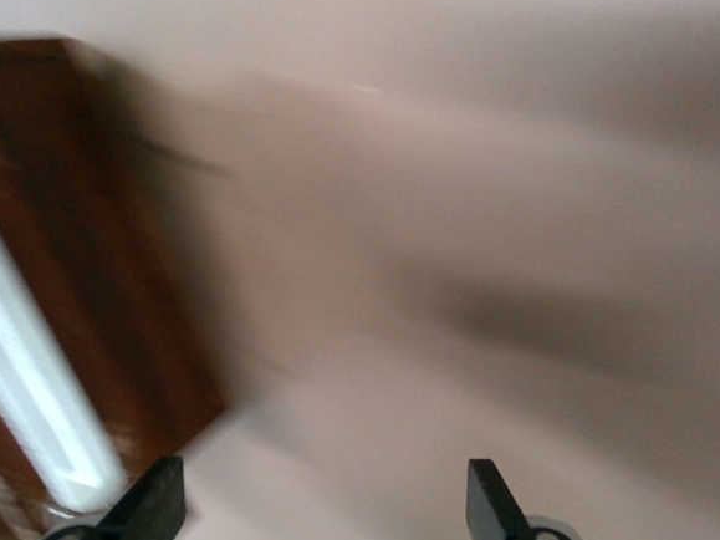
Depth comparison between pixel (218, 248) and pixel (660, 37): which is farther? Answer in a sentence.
Pixel (218, 248) sits farther back.
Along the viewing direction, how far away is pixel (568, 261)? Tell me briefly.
Somewhere near 24.4 centimetres.
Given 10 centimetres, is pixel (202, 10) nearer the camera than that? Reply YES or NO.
NO
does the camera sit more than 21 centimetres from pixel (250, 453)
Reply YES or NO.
YES
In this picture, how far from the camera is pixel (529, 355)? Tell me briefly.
Maybe 28.0 centimetres.
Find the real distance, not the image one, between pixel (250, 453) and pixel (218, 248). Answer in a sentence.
They're about 25.2 centimetres apart.
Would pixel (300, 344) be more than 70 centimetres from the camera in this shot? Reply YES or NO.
NO
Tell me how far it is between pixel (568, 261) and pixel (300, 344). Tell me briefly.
approx 21.8 centimetres
